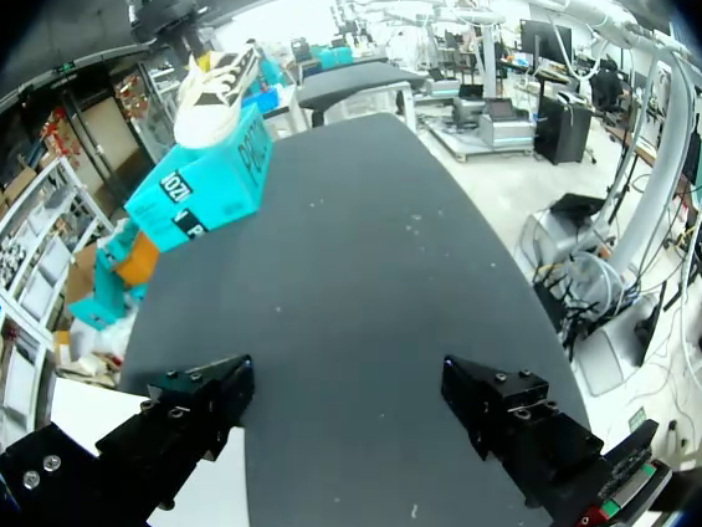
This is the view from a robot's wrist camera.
- What's the camera's distance to the lifted shoe seen at [219, 87] (centimeters)? Round it. Say it as you would aloud.
- Twenty-seven centimetres
- Along the viewing direction, how far away is point [288, 254] (centimeters)? Round it. Say it as you would aloud.
- Forty-one centimetres
- how far away is point [359, 257] from the camera in this shot
[centimeters] Round it. Say it as you would aloud.
- Thirty-seven centimetres
